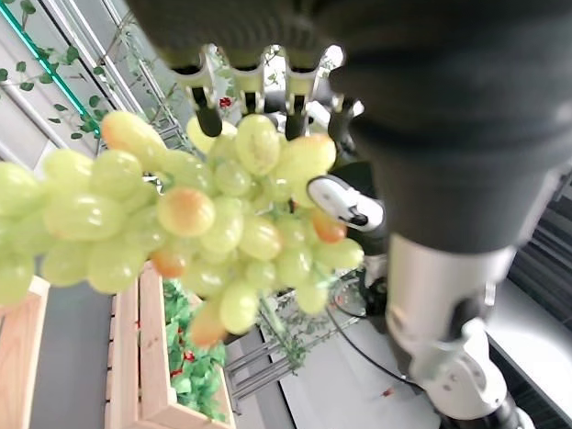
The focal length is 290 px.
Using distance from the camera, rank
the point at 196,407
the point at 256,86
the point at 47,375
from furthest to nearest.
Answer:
1. the point at 196,407
2. the point at 47,375
3. the point at 256,86

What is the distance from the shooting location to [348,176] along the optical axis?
8.92 inches

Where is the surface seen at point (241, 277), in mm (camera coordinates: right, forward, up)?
(-22, 141, -32)

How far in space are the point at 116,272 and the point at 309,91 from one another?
0.108 meters

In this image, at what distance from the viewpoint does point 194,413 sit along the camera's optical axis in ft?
1.725

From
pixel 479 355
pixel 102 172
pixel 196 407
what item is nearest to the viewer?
pixel 102 172

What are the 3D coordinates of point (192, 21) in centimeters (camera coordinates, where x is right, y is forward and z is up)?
(-2.4, 7.7, 4.9)

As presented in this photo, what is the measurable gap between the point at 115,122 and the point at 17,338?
0.379 metres

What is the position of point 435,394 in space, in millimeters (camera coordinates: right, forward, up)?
(126, 234, -152)

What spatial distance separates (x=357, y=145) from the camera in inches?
2.98

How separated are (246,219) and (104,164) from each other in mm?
59

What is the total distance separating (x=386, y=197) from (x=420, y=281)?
0.027 m

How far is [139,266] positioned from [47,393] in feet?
1.645

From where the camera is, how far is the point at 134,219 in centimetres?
11.9

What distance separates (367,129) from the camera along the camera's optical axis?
0.069 metres

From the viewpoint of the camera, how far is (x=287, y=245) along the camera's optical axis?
0.476 ft

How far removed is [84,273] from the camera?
118 millimetres

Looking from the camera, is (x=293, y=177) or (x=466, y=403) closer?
(x=293, y=177)

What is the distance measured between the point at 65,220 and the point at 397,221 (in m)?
0.111

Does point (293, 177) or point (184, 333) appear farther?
point (184, 333)

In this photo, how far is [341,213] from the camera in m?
0.152

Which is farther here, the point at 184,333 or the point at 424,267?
the point at 184,333

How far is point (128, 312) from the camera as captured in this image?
2.232 ft
